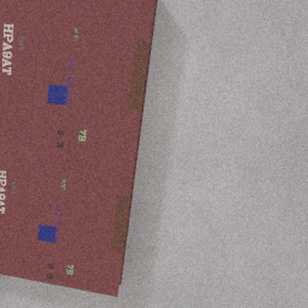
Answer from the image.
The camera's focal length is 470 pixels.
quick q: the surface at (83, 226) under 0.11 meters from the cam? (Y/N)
N

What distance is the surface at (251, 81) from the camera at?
The camera is 0.206 meters from the surface at (251, 81).

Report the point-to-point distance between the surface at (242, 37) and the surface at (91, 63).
Best guess: 0.061 meters.

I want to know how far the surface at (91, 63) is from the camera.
About 0.195 meters.

